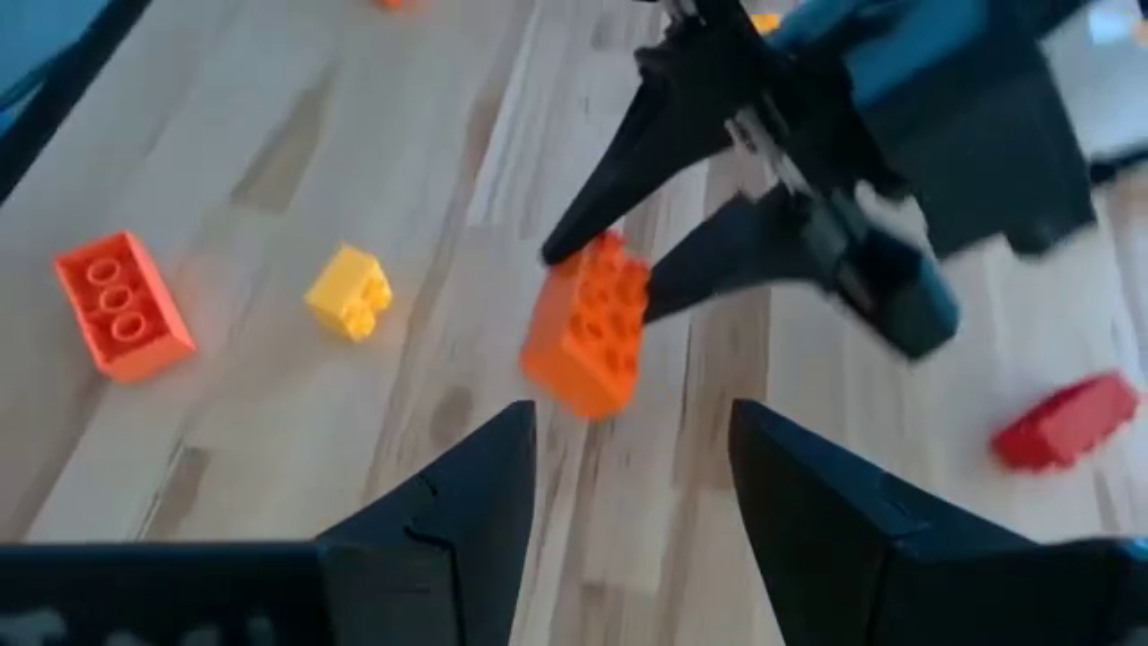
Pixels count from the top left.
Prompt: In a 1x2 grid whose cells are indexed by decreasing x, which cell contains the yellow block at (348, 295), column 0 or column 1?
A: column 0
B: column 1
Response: B

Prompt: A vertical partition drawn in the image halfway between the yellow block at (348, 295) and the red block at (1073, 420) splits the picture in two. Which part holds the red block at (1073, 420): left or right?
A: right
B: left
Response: A

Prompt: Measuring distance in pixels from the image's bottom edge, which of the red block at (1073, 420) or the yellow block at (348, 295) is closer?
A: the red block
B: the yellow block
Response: A

